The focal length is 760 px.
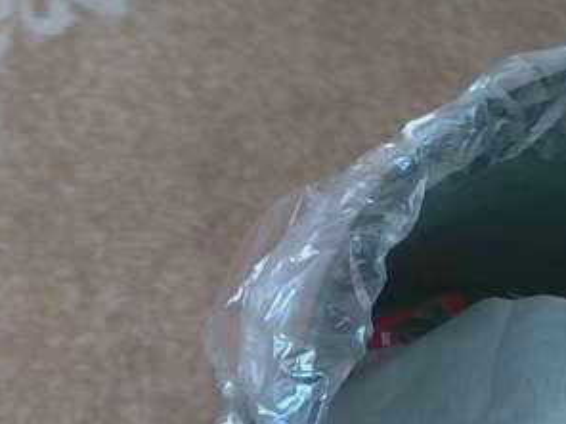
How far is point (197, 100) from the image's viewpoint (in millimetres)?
506

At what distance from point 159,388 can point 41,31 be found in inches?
9.83

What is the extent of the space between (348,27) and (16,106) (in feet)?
0.79

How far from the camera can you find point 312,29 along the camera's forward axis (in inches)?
21.62

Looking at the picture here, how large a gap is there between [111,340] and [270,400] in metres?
0.27

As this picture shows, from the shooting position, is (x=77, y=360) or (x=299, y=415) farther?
(x=77, y=360)

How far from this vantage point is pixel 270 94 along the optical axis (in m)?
0.52

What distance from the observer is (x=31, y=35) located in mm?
495

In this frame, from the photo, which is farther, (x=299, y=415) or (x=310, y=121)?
(x=310, y=121)

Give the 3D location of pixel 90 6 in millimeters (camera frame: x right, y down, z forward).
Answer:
(-131, -139, 514)

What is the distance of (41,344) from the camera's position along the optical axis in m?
0.42

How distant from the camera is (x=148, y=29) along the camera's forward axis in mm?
518

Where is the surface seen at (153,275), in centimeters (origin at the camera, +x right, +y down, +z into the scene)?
(-7.8, 3.9, 45.2)

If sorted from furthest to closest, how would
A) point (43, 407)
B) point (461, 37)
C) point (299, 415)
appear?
point (461, 37)
point (43, 407)
point (299, 415)

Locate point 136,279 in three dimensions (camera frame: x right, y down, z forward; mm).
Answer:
(-88, 41, 448)

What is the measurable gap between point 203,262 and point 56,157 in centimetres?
11.4

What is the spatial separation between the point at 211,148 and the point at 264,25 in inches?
4.19

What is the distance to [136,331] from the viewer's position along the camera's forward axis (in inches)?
17.16

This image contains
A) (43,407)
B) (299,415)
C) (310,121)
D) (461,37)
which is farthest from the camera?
(461,37)

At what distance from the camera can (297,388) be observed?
7.27 inches

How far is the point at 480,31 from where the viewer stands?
58.4cm

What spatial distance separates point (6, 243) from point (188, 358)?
128 millimetres

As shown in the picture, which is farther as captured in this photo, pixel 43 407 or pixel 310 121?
pixel 310 121
